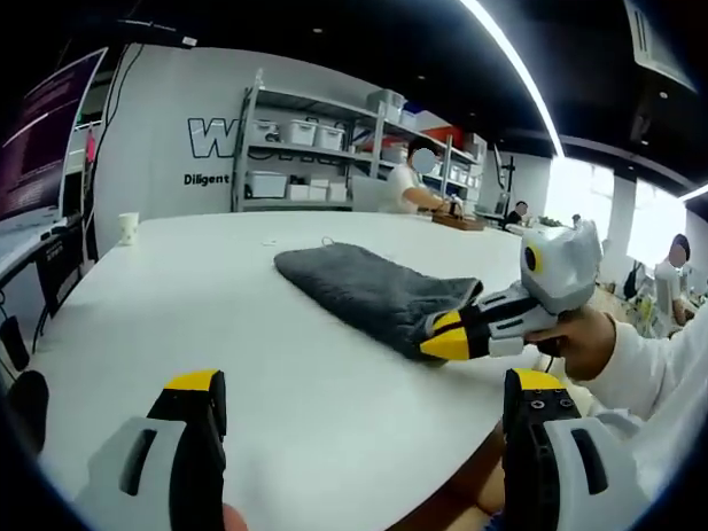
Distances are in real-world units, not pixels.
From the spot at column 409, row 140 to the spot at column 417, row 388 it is 398.2 cm.
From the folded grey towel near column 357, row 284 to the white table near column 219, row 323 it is 18.6 cm.
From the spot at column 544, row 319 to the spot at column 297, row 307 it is 28.4 cm.
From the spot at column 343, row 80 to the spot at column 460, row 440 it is 376.9 cm.
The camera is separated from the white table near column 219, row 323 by 24.8 cm.
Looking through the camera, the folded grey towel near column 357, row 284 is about 32.9 cm away.
